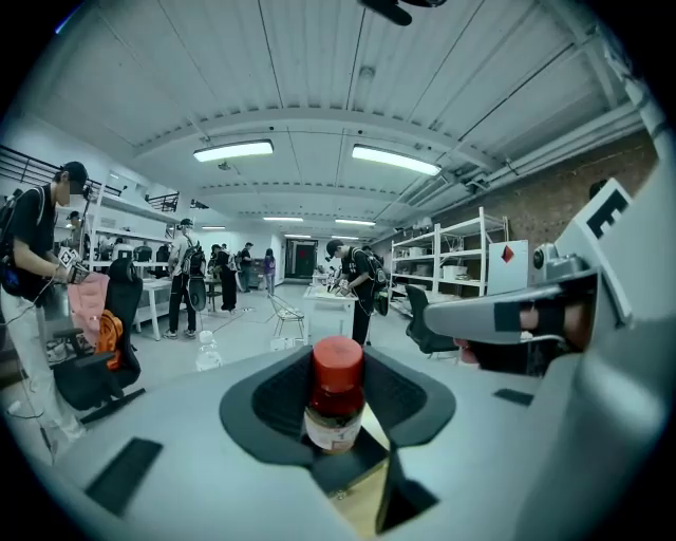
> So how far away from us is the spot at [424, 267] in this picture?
3.064 m
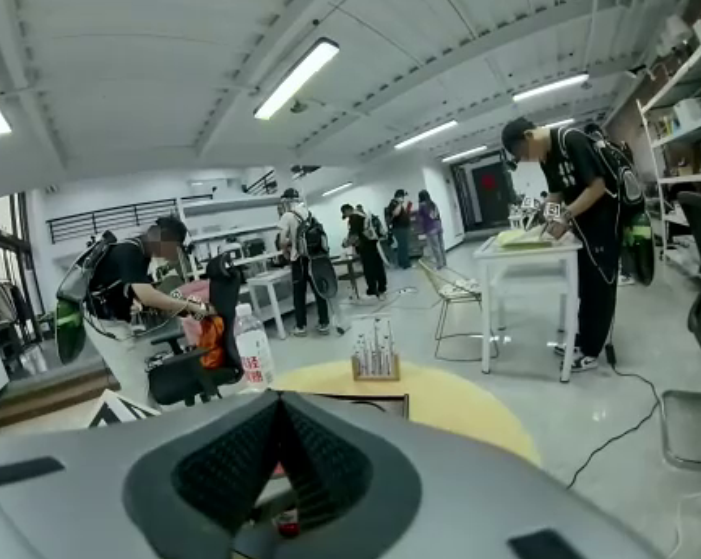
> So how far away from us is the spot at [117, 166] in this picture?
2.119 m
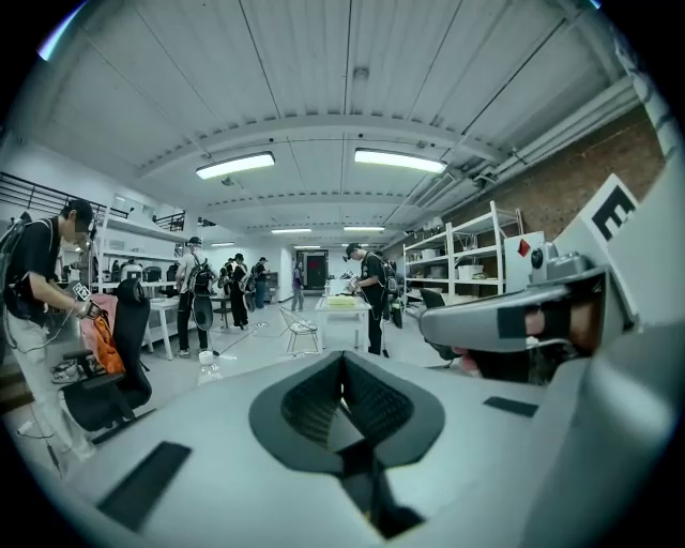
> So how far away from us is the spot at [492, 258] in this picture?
2.137 m
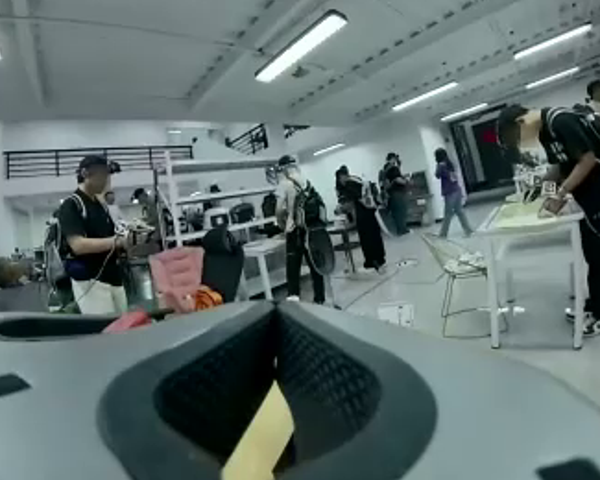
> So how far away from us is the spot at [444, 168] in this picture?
3.832 m
